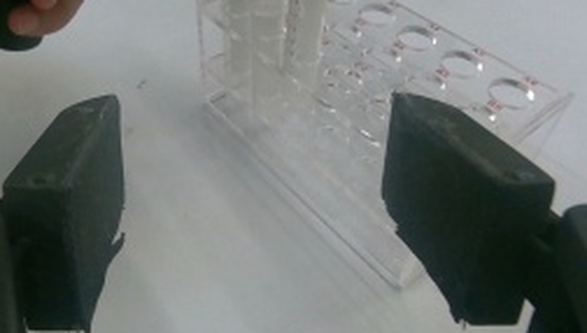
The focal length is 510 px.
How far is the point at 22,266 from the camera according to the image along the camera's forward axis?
69mm

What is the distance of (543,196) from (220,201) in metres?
0.190

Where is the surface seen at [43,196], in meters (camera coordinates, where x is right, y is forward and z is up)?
(-0.036, 0.068, -0.004)

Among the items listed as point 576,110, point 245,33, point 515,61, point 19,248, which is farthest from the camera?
point 515,61

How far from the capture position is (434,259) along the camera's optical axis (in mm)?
96

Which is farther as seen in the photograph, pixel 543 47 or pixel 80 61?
pixel 543 47

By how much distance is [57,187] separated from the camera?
0.224 feet

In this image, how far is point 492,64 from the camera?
0.748 feet

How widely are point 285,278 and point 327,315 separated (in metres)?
0.024

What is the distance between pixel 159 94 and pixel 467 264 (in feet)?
0.817

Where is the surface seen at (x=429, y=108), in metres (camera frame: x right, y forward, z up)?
(0.026, 0.102, 0.011)

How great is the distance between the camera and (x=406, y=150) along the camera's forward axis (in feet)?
0.333

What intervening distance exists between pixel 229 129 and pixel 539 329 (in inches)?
8.75

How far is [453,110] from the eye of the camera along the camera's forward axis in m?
0.101

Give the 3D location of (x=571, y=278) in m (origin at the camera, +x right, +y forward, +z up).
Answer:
(0.036, 0.074, -0.015)

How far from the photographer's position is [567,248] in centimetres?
7.7

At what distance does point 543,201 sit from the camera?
0.266 ft

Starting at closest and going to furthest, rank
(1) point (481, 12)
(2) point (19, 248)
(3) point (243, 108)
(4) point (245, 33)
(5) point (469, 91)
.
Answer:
(2) point (19, 248) → (5) point (469, 91) → (4) point (245, 33) → (3) point (243, 108) → (1) point (481, 12)

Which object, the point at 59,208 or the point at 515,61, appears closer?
the point at 59,208

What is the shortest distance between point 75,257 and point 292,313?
0.523 feet

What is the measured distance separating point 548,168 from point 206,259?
18.5 cm

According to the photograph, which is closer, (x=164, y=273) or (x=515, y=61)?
(x=164, y=273)

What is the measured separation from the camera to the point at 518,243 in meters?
0.084
